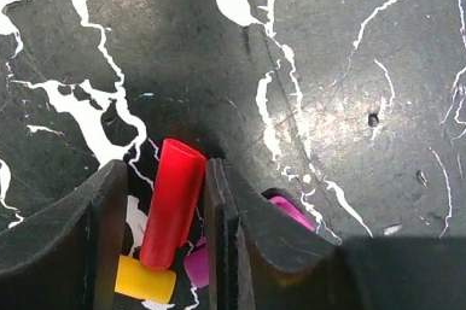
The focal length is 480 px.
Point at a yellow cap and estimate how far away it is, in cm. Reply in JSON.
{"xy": [139, 282], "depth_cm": 15.2}
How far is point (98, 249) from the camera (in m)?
0.09
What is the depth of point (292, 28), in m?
0.14
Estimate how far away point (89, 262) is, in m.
0.09
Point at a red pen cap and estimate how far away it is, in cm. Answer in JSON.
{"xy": [182, 164], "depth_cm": 14.1}
